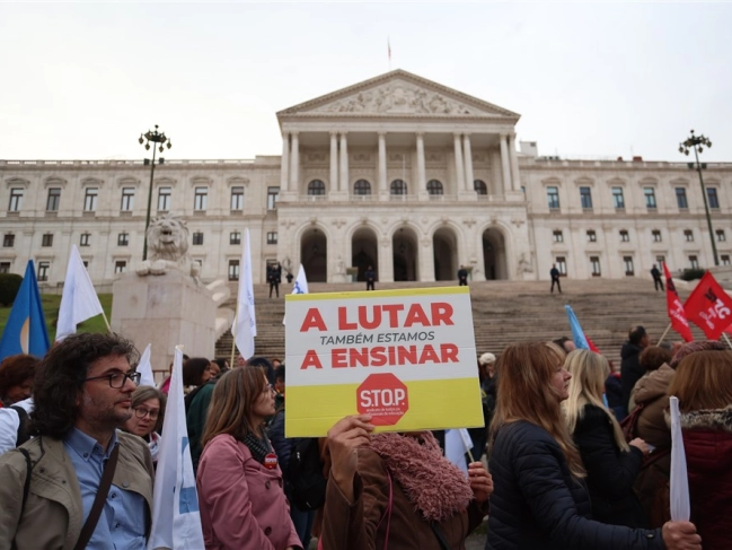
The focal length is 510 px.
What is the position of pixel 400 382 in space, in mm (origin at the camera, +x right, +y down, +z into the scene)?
(168, 511, 2426)

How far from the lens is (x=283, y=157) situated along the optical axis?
42.8m

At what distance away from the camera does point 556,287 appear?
29379mm

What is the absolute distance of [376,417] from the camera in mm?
2351

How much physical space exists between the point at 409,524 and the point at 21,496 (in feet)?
5.29

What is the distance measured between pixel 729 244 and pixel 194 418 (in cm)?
5586

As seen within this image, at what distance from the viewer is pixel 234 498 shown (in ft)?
9.55

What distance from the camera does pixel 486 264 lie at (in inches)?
1852

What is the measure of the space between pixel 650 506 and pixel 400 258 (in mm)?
43987

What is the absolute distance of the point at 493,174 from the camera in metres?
46.6

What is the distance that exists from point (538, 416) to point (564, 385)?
0.89 feet

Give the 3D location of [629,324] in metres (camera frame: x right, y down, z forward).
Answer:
(10.06, 1.89, 19.15)

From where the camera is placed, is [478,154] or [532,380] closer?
[532,380]

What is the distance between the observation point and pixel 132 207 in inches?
1877

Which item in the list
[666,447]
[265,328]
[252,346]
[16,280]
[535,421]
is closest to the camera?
[535,421]

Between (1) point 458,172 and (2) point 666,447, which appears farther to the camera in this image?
(1) point 458,172

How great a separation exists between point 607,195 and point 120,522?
2069 inches

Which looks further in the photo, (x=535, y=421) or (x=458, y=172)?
(x=458, y=172)

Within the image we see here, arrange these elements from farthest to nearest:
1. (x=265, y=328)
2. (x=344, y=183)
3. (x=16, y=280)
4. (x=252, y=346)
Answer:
(x=344, y=183)
(x=16, y=280)
(x=265, y=328)
(x=252, y=346)

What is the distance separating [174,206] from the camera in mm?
47755

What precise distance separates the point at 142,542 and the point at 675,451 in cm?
259

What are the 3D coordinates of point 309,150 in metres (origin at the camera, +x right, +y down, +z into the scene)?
(-5.09, -11.25, 46.27)

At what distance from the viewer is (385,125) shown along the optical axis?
43502 mm
